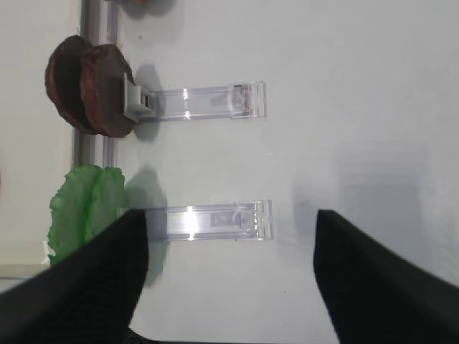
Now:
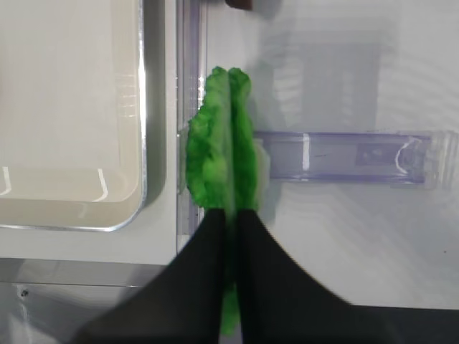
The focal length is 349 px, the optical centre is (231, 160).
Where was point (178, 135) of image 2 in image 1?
hidden
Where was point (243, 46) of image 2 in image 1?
[137, 159]
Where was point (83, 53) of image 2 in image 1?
[48, 170]
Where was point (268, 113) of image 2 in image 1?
[153, 196]
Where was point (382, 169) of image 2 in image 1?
[229, 229]
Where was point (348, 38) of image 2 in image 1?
[196, 149]
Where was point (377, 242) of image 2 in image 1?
[234, 285]
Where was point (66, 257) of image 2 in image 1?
hidden
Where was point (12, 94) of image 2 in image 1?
[7, 196]
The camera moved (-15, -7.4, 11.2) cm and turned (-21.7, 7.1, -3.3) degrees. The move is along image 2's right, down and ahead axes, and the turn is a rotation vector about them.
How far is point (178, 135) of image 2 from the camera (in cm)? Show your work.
Match in image 1: hidden, so can't triangulate
Depth ≈ 23.6 cm
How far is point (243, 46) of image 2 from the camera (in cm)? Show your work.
Match in image 1: (137, 159)
Lens distortion: small
Corrected for the turn = (137, 159) rotated by (21.7, -7.1, 3.3) degrees = (83, 9)
Shift in x = 83 − 243 = -160 px
Pixels from centre = 83 − 231 = -148 px
Depth = (focal length × move right − pixels from centre × move ahead) ÷ shift = (349 × (-15) − (-148) × 11.2) ÷ (-160) = (-5235 − (-1657.6)) ÷ (-160) = -3577.4 ÷ (-160) = 22.4 cm
